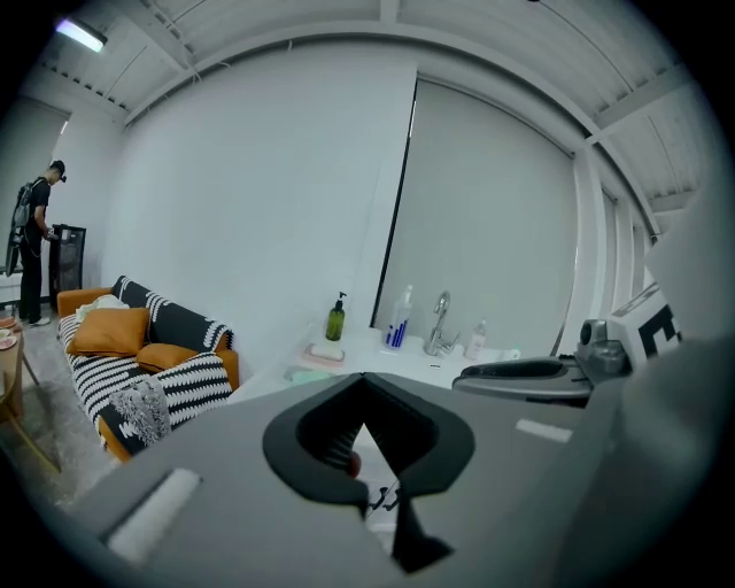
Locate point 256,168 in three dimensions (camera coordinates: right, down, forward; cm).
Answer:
(-53.1, -61.5, 67.9)

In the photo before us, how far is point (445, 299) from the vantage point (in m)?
0.533

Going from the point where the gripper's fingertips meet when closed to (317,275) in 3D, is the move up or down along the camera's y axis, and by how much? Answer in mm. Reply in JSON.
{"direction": "up", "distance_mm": 119}

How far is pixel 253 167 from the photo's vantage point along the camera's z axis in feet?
2.227

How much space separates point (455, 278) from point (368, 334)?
0.550m

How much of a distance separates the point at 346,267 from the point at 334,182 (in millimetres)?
378

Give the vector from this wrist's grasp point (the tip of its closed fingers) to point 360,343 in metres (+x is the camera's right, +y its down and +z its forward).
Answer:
(-0.020, 0.153, 0.545)

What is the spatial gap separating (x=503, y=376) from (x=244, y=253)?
3.084ft

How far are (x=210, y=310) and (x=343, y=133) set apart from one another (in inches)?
43.89

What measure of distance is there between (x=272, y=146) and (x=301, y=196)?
373 mm

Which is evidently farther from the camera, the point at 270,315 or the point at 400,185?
the point at 400,185

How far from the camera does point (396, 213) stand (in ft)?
2.740

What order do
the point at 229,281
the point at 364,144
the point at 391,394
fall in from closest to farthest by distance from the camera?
the point at 391,394 < the point at 364,144 < the point at 229,281

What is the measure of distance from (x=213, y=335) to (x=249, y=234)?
1.709ft

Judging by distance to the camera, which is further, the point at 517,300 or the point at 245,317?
the point at 517,300

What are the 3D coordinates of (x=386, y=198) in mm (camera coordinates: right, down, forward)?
(97, -387, 668)

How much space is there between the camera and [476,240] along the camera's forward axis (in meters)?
0.835

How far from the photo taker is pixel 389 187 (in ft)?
2.177

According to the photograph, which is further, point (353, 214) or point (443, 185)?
point (443, 185)

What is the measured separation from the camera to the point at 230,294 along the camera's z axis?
72.8 cm

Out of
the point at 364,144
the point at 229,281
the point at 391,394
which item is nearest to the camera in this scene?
the point at 391,394

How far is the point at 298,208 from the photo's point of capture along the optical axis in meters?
0.686

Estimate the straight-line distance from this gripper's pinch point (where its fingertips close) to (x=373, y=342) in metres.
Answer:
0.583

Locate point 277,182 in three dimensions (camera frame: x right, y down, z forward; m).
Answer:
(-0.398, -0.508, 0.681)

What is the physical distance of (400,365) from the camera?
1.791ft

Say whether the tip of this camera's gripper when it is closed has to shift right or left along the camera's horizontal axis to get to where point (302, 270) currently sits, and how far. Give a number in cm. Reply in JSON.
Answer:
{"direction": "left", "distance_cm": 26.2}

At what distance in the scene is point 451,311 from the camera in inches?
34.09
